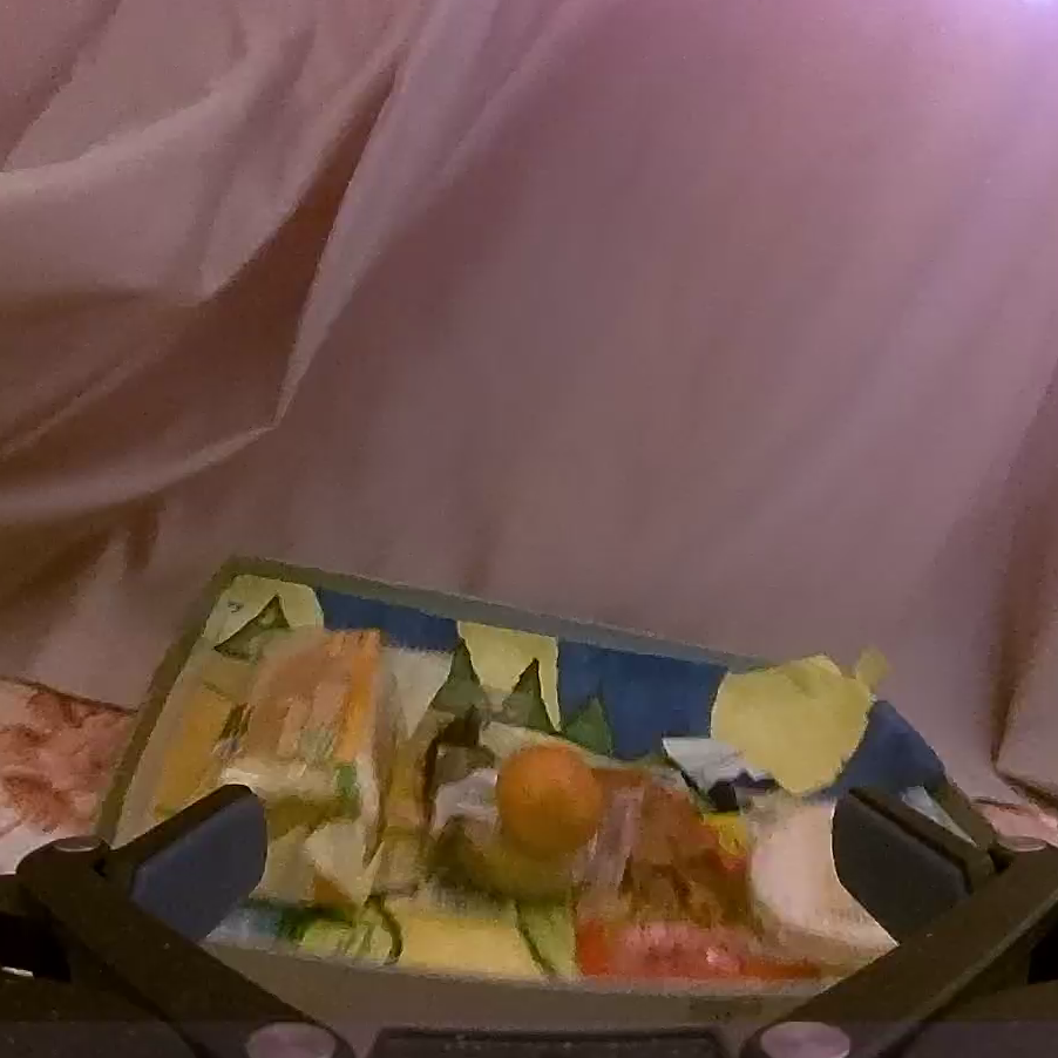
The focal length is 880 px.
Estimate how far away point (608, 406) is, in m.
0.490
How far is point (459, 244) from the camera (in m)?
0.470
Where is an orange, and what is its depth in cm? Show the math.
Position in the image: (549, 798)
Opposite edges: (550, 744), (550, 856)
Span in the image = 856 - 744 = 112 px
Real span ~ 3.7 cm
Distance from the camera = focal length * real span / span in the image = 880 * 3.7 / 112 = 29.1 cm
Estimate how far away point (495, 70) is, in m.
0.395
